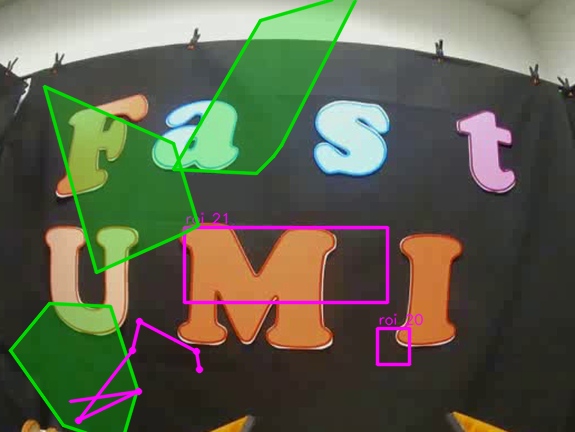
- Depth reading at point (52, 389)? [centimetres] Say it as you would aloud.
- Seventy-six centimetres
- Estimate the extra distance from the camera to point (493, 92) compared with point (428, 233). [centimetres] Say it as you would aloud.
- Fourteen centimetres
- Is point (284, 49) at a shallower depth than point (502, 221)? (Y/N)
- N
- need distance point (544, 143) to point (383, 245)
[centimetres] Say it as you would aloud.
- Seventy centimetres
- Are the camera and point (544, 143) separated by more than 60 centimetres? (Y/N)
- Y
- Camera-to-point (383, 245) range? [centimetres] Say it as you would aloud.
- Eighty-five centimetres
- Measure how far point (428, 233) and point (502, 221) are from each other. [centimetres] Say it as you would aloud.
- Twenty-three centimetres
